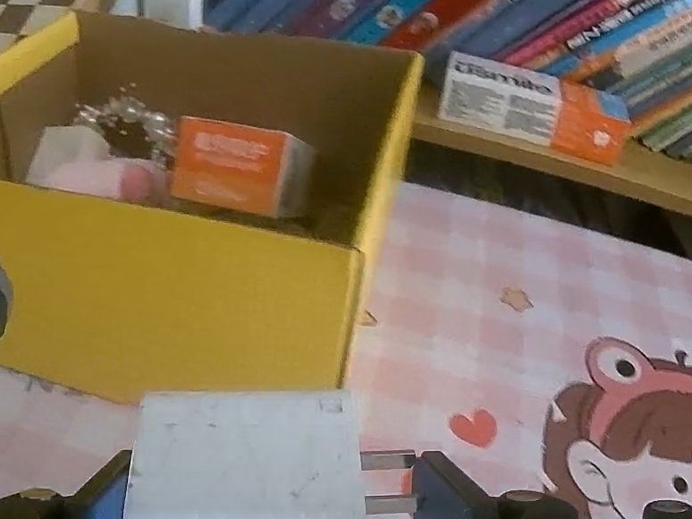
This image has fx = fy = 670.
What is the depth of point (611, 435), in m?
0.319
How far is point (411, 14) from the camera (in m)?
0.493
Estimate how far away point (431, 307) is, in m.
0.385
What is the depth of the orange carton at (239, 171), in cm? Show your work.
True size ≈ 4.0 cm
Edge pixels: (233, 210), (247, 125)
Apparent size = √((247 − 233)² + (210 − 125)²) = 86 px
Distance from the camera = focal length × true size / apparent size = 670 × 4.0 / 86 = 31.2 cm
